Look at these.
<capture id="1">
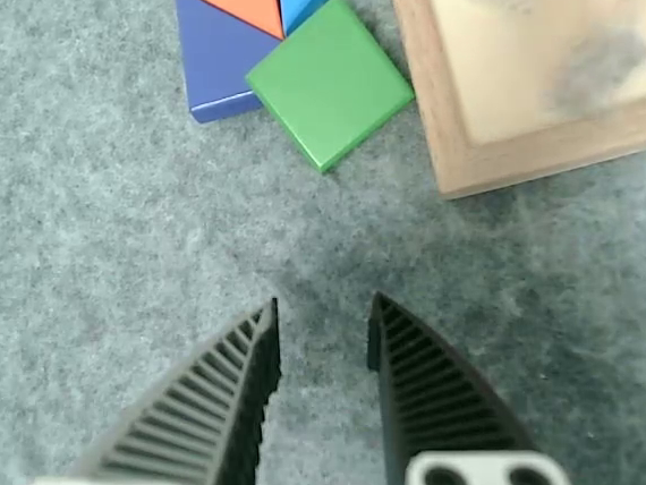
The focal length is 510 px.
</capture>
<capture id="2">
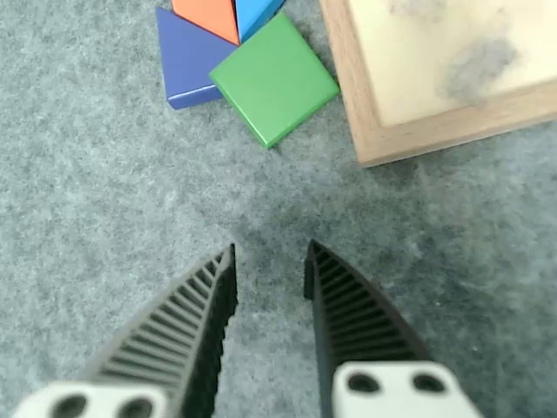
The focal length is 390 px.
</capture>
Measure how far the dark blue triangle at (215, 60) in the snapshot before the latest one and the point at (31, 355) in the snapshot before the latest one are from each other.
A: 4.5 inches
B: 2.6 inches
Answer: A: 4.5 inches
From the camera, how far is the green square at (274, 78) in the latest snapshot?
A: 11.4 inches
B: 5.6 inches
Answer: B: 5.6 inches
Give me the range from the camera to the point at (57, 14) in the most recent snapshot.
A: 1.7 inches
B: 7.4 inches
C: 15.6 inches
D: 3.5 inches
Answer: B: 7.4 inches
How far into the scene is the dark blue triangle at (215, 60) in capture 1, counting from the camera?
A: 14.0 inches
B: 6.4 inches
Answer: B: 6.4 inches
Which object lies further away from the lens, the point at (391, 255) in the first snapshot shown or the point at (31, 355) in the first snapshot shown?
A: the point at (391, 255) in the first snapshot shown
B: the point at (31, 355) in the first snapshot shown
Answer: B: the point at (31, 355) in the first snapshot shown
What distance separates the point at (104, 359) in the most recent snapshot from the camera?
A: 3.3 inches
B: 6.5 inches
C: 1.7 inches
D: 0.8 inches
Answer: A: 3.3 inches
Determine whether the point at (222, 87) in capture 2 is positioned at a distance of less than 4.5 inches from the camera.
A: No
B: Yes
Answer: A: No
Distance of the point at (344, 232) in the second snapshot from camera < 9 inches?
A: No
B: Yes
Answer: B: Yes
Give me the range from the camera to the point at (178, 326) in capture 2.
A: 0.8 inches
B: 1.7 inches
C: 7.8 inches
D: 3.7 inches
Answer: D: 3.7 inches
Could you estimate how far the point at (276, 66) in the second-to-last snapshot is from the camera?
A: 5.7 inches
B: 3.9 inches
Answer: A: 5.7 inches
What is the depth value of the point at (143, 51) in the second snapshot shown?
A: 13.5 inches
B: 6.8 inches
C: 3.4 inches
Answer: B: 6.8 inches
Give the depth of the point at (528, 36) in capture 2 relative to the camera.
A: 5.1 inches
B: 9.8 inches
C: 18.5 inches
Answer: A: 5.1 inches
